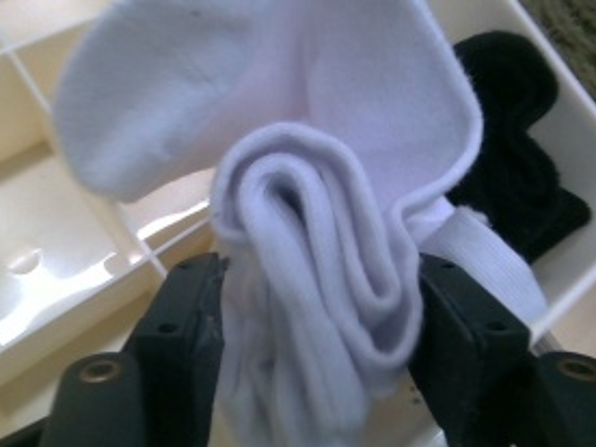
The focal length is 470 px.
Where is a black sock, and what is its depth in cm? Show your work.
Location: (510, 163)
Opposite edges: (475, 35), (533, 261)
Size in the image = √((533 - 475)² + (261 - 35)²) = 233 px
True size ≈ 6.2 cm
Distance from the camera = focal length × true size / size in the image = 470 × 6.2 / 233 = 12.5 cm
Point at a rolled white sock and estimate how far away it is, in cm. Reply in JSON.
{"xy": [318, 268], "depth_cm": 8.6}
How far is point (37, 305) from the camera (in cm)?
14.9
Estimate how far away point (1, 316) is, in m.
0.146
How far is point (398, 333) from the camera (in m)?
0.085
